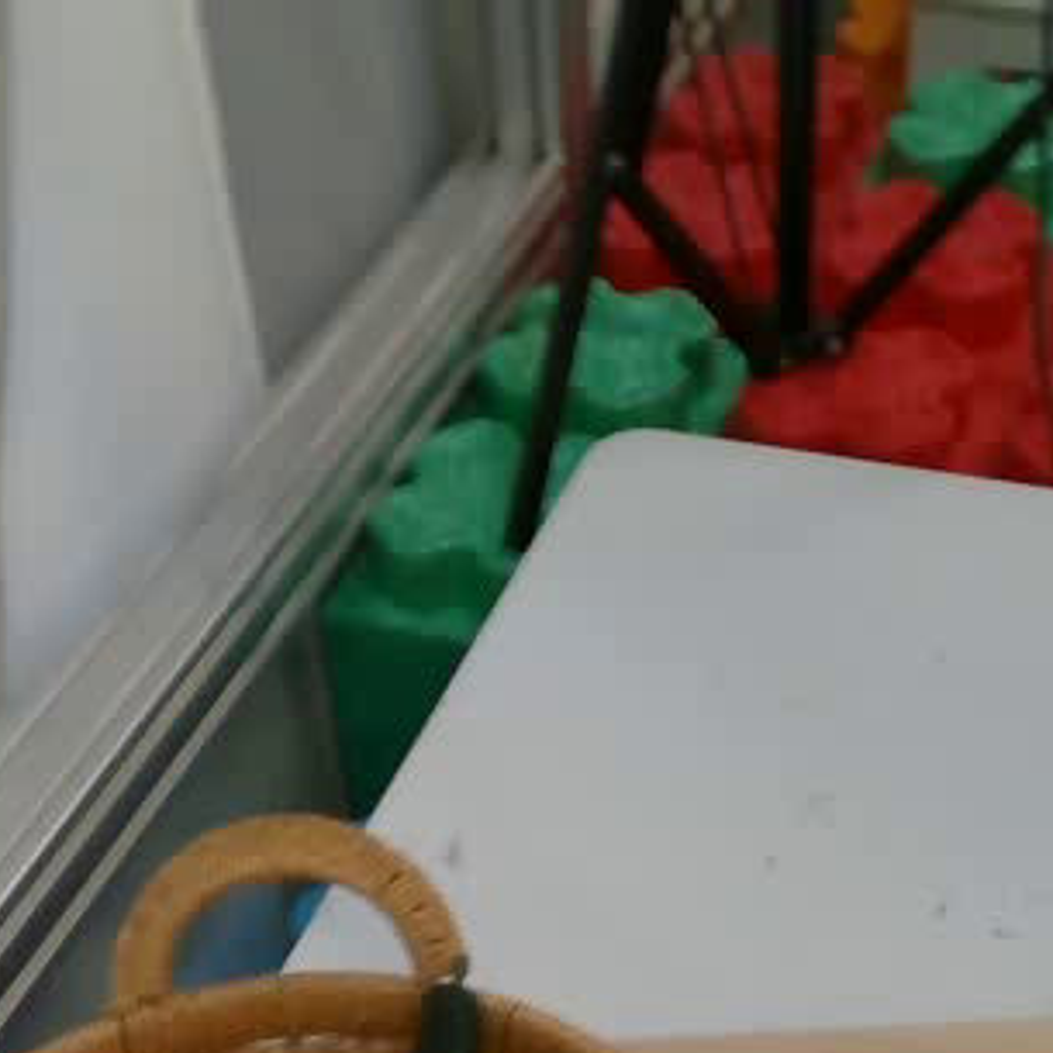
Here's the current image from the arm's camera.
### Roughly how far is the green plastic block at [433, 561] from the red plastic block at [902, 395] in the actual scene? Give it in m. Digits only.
0.310

